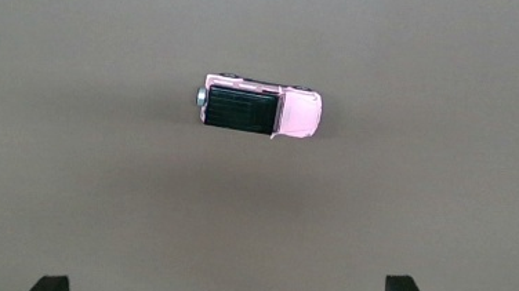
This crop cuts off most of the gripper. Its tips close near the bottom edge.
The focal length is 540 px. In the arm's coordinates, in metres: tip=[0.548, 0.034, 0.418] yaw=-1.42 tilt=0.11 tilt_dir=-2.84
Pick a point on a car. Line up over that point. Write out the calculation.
Car: at (235, 102)
Where the gripper would land: (246, 64)
Gap right in the image: about -0.011 m
Gap up in the image: about -0.030 m
Image right, in the arm's axes = (cos(yaw), sin(yaw)) = (cos(-1.42), sin(-1.42)) = (0.150, -0.989)
Image up, in the arm's axes = (-sin(yaw), cos(yaw)) = (0.989, 0.150)
Move = gap right * image right + gap up * image up = -0.011 * (0.150, -0.989) + (-0.030) * (0.989, 0.150) = (-0.031, 0.006) m
New position = tip + move = (0.548, 0.034) + (-0.031, 0.006) = (0.517, 0.040) m
Length of the move = sqrt((-0.031)^2 + 0.006^2) = 0.032 m
Lined up before moving (within 0.02 m)? 0.032 >= 0.02, so no
